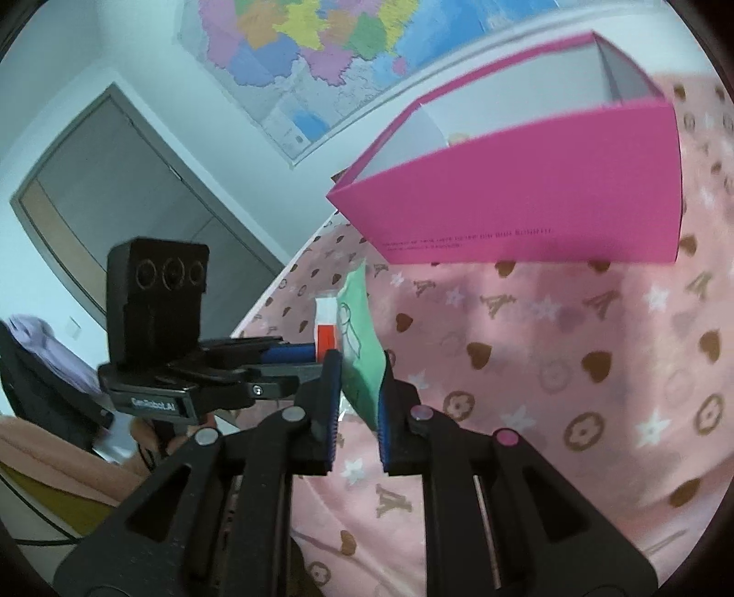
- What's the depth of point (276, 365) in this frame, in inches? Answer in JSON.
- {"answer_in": 5.3}
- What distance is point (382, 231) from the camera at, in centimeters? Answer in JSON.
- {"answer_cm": 26.6}
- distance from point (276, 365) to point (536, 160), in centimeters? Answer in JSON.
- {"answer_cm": 17.2}
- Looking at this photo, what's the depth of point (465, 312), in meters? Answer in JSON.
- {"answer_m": 0.196}
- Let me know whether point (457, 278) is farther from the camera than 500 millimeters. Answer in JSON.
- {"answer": false}
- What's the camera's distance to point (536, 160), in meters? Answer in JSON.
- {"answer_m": 0.117}
